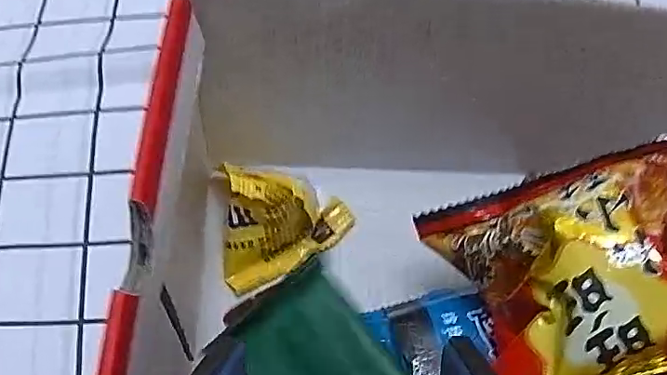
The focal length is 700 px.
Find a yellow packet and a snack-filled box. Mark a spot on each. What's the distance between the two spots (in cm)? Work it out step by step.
Yellow packet: at (275, 228), depth ≈ 28.6 cm
Snack-filled box: at (409, 102), depth ≈ 29.7 cm
Difference across the image ≈ 7.7 cm
Depth difference = 29.7 - 28.6 = 1.1 cm
Distance = √(difference across the image² + depth difference²) = √(7.7² + 1.1²) = 7.8 cm
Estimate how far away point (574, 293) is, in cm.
20.2
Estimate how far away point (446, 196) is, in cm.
32.8
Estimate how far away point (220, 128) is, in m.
0.307
